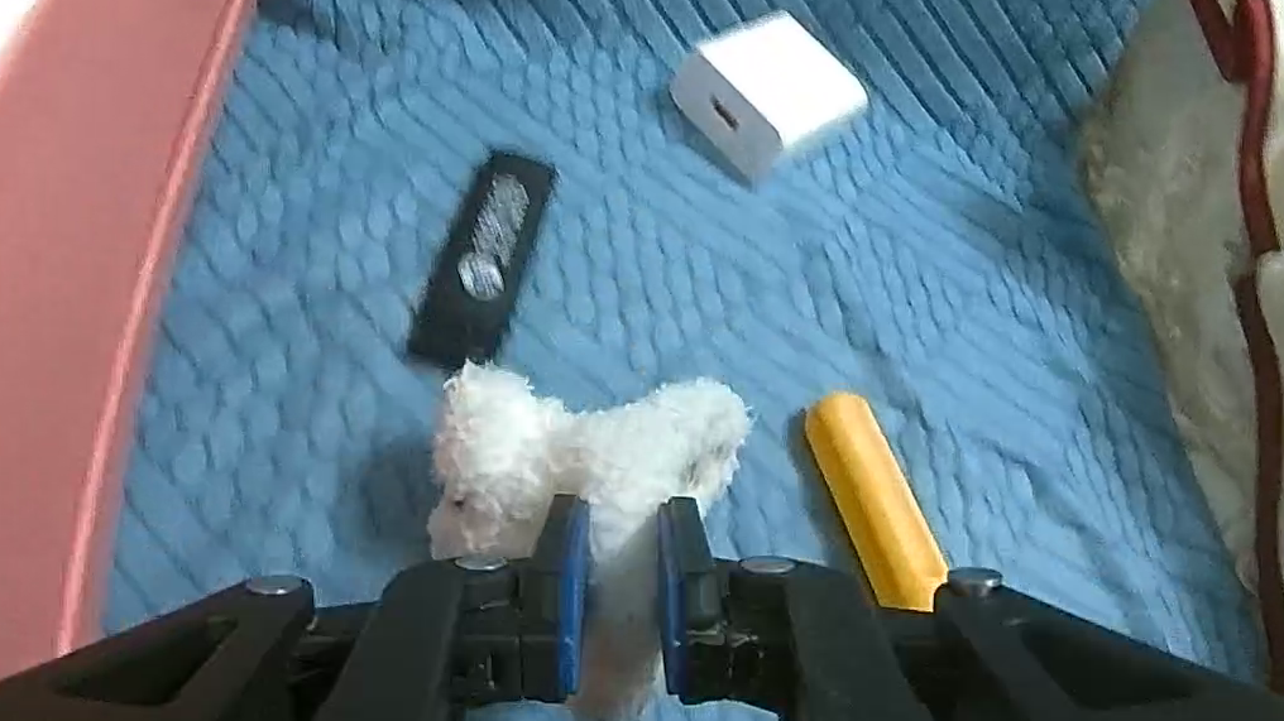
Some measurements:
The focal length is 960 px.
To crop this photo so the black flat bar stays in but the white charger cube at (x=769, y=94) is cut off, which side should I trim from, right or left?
right
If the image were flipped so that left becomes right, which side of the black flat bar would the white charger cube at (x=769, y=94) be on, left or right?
left
